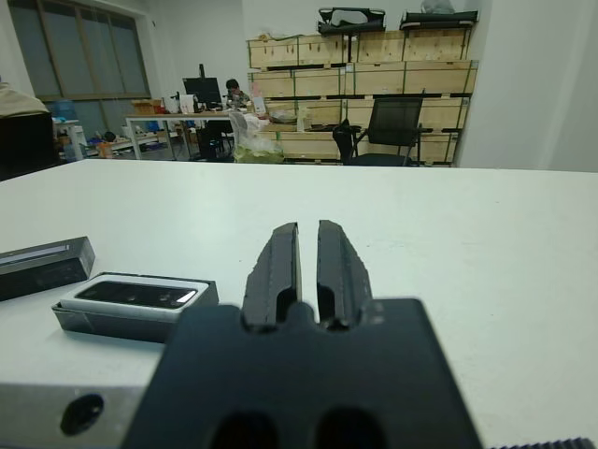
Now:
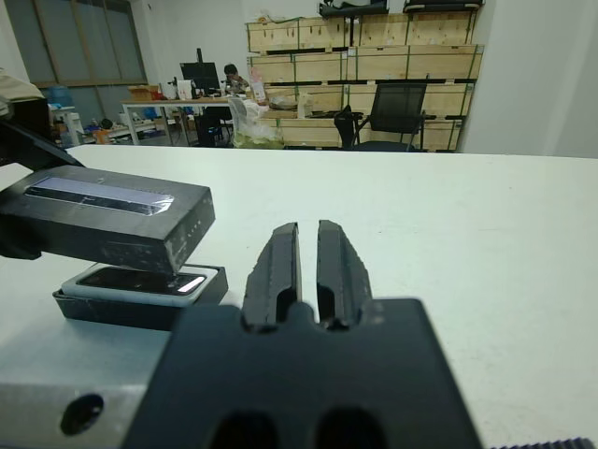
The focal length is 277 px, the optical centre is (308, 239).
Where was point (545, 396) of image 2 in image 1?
[515, 406]
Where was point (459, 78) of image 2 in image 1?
[454, 92]
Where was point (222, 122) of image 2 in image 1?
[224, 134]
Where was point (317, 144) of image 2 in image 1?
[316, 157]
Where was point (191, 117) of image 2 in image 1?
[193, 130]
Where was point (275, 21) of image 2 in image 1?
[275, 39]
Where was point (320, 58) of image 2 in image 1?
[319, 74]
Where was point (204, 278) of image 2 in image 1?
[195, 292]
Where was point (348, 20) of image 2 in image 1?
[346, 37]
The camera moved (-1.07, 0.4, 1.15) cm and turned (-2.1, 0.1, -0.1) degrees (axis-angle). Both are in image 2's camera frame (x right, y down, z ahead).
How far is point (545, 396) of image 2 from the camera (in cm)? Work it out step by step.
In image 1: (515, 406)
Lens distortion: small
Corrected for the turn = (515, 406) rotated by (2.1, -0.1, 0.1) degrees = (510, 393)
Disparity in x = 510 - 545 = -35 px
Pixels from centre = 510 - 308 = 202 px
Depth = (focal length × move right - pixels from centre × move ahead) / disparity = (277 × (-1.07) - 202 × 1.15) / (-35) = (-296.39 - 232.3) / (-35) = -528.69 / (-35) = 15.1 cm
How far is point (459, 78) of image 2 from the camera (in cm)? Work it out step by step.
In image 1: (454, 92)
Lens distortion: small
Corrected for the turn = (454, 92) rotated by (2.1, -0.1, 0.1) degrees = (457, 79)
Disparity in x = 457 - 459 = -2 px, too small to triangulate
Depth ≈ 217.2 cm
